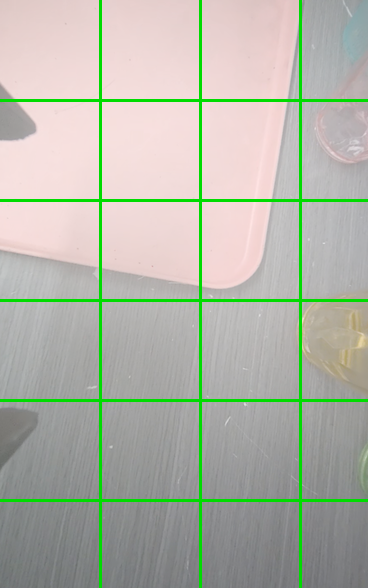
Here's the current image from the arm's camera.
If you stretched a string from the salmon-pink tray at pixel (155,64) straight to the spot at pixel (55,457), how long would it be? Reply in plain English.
Looks like 292 mm.

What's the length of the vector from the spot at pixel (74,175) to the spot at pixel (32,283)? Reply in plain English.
Best guess: 80 mm.

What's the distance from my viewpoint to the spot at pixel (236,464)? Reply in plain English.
I'd say 217 mm.

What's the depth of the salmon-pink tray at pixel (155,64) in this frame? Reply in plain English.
Its depth is about 210 mm.

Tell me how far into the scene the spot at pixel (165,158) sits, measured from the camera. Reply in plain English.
About 210 mm from the camera.

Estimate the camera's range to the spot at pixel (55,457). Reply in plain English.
That's 189 mm.

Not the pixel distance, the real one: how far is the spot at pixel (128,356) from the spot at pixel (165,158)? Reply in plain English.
approx 150 mm

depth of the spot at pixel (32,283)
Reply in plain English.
It's about 188 mm away.

